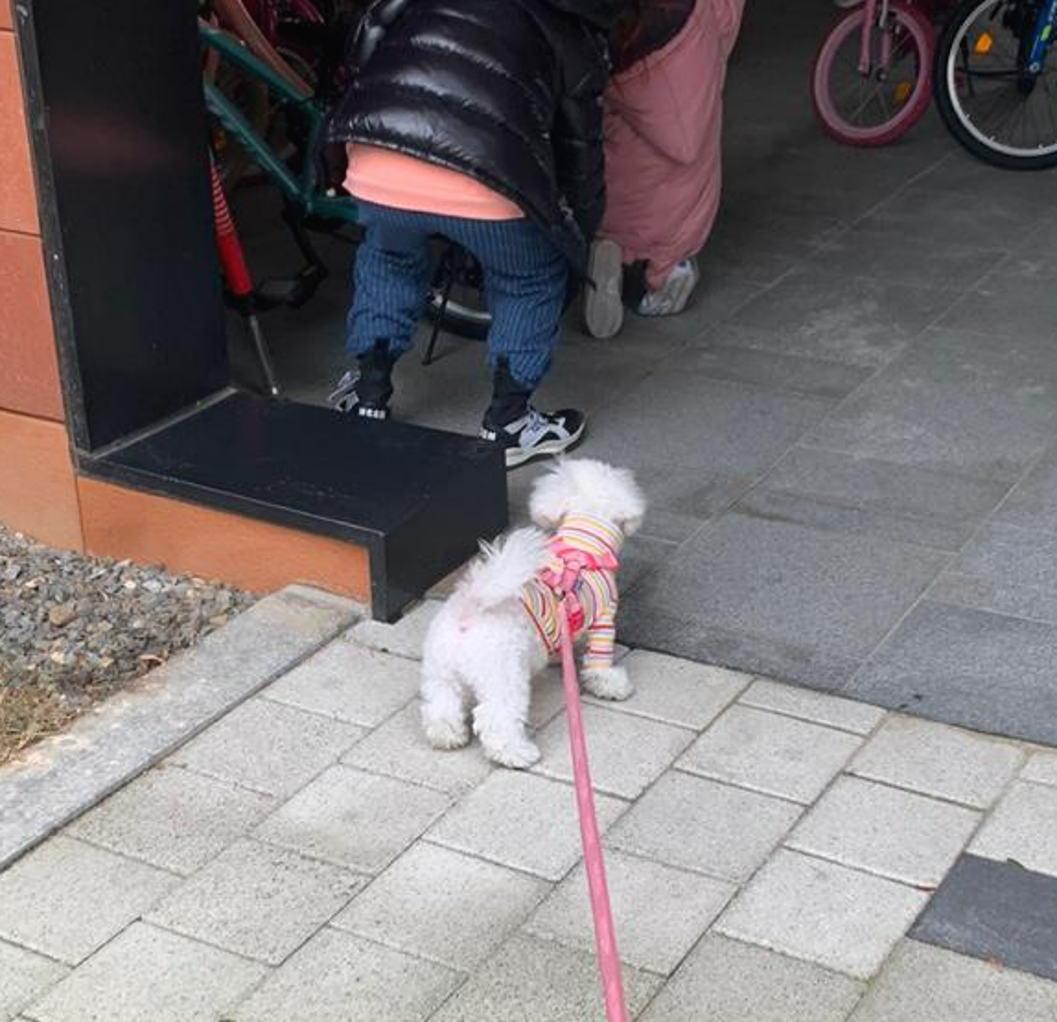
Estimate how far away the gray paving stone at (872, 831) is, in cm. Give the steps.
Endpoints: (813, 808), (961, 852)
True span ≈ 30.1 cm
Span in the image = sqrt((961 - 813)^2 + (852 - 808)^2) = 154 px
Focal length ≈ 1750 px
Distance from the camera = focal length * true span / span in the image = 1750 * 30.1 / 154 = 342.0 cm
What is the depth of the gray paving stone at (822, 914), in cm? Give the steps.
Endpoints: (717, 927), (927, 896)
True span ≈ 38.5 cm
Span in the image = sqrt((927 - 717)^2 + (927 - 896)^2) = 212 px
Distance from the camera = focal length * true span / span in the image = 1750 * 38.5 / 212 = 317.8 cm
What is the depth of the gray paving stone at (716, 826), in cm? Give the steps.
Endpoints: (608, 841), (800, 808)
True span ≈ 38.3 cm
Span in the image = sqrt((800 - 608)^2 + (841 - 808)^2) = 195 px
Distance from the camera = focal length * true span / span in the image = 1750 * 38.3 / 195 = 343.7 cm
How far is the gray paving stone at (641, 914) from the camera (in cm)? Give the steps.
Endpoints: (528, 928), (734, 891)
True span ≈ 38.3 cm
Span in the image = sqrt((734 - 528)^2 + (928 - 891)^2) = 209 px
Distance from the camera = focal length * true span / span in the image = 1750 * 38.3 / 209 = 320.7 cm
